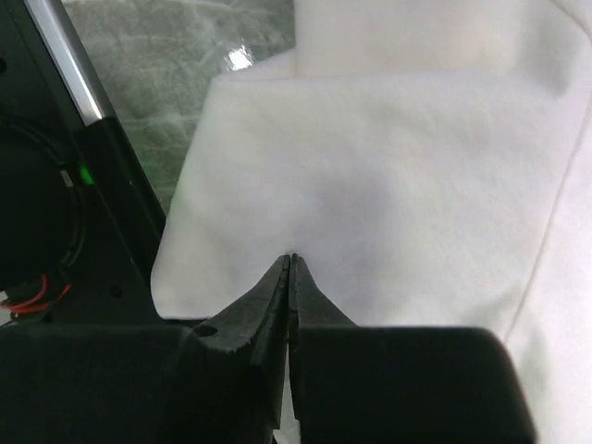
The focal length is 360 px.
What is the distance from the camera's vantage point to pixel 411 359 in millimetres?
32

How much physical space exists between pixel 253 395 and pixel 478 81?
0.401 feet

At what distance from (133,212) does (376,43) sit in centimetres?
11.8

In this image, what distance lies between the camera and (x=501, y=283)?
0.459 feet

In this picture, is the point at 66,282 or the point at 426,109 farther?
the point at 66,282

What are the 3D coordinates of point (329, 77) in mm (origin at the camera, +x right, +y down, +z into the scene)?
(9, -51, 130)

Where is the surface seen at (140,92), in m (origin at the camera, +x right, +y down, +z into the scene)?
(-0.067, -0.052, 0.148)

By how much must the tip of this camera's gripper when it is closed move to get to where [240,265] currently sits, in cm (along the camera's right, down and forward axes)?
(-2.1, 0.1, 0.3)

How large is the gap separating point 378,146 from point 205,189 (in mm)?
69

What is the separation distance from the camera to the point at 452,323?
14.6cm

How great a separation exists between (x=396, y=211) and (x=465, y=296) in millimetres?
44

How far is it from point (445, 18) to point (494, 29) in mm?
17

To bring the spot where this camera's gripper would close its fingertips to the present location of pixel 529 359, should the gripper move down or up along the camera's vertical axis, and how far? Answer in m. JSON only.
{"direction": "down", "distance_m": 0.038}

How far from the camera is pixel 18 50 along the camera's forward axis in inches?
5.55

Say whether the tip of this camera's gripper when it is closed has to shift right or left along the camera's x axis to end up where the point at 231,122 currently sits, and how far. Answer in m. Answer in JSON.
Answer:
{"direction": "left", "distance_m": 0.022}

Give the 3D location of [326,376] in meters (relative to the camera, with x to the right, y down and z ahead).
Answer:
(0.002, 0.013, 0.031)

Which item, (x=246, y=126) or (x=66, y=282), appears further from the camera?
(x=66, y=282)

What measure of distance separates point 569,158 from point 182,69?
0.482ft

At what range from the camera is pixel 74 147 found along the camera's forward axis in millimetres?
146

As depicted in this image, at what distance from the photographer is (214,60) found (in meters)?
0.14

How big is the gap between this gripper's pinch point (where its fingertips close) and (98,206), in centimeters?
8.4

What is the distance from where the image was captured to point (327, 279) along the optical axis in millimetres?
149

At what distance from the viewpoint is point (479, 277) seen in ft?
0.46

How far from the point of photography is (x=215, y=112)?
0.448 feet
